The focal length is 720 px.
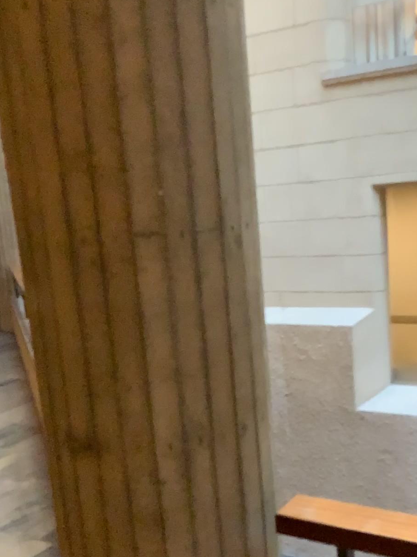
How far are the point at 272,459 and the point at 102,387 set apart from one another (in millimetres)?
468

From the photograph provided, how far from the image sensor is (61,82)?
1.39 meters

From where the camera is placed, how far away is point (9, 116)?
4.86 ft

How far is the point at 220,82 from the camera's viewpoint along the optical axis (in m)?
1.46

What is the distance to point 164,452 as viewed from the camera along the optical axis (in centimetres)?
146

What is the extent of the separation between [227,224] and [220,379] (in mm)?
322

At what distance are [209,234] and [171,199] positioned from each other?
0.36 feet

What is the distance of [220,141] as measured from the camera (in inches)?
57.8

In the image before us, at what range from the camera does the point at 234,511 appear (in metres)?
1.53

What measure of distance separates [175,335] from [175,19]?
597mm

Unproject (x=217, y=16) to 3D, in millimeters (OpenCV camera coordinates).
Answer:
(16, -508, 1453)

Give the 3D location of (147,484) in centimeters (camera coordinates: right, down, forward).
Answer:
(-13, 42, 147)

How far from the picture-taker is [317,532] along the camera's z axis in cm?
148

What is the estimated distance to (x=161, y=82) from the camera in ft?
4.56

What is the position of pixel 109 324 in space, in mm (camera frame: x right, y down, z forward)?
(-196, 91, 1433)

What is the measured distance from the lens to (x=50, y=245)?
1457mm
